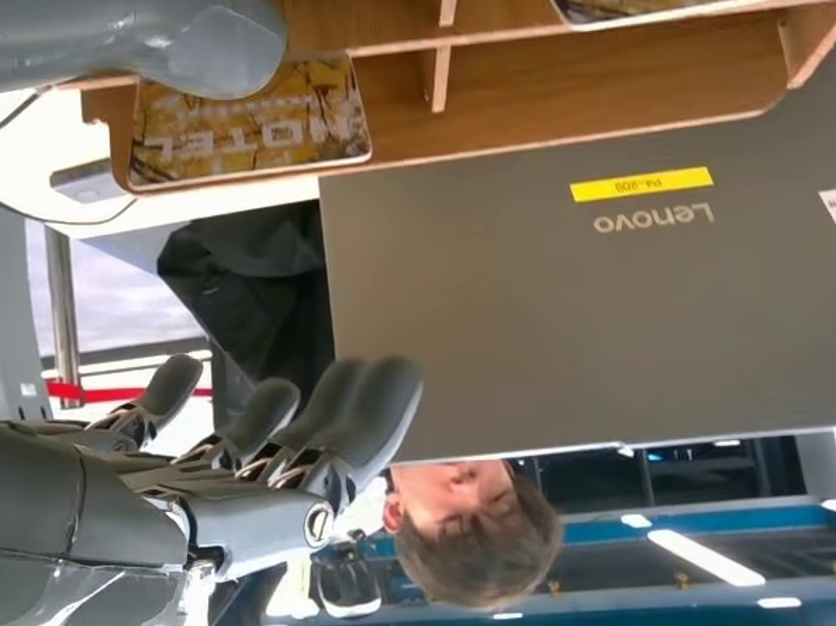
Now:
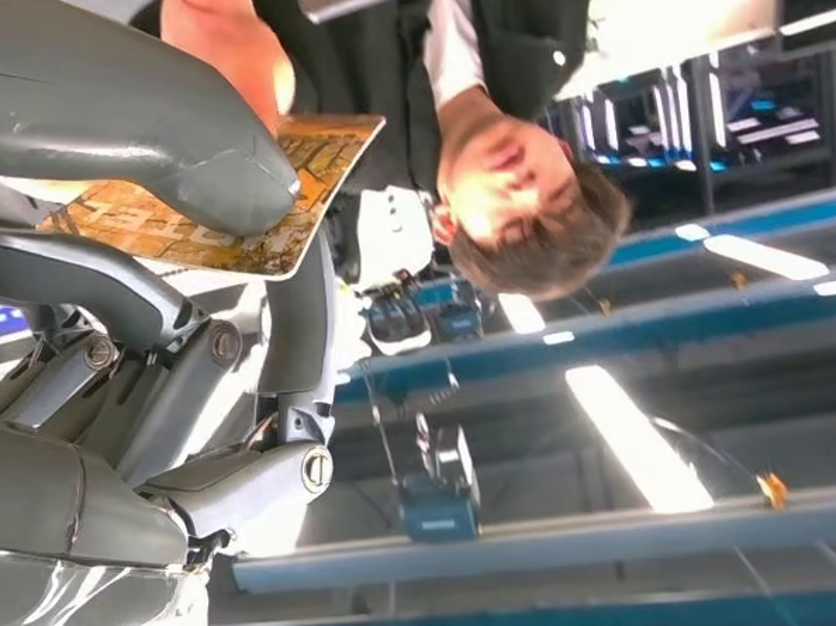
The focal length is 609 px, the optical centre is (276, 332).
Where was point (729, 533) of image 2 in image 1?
out of view
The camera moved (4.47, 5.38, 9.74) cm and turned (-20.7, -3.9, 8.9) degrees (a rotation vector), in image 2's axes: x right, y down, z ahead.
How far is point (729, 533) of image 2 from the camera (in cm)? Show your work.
Match in image 1: out of view, so can't triangulate
Depth by eye ≈ 201.8 cm
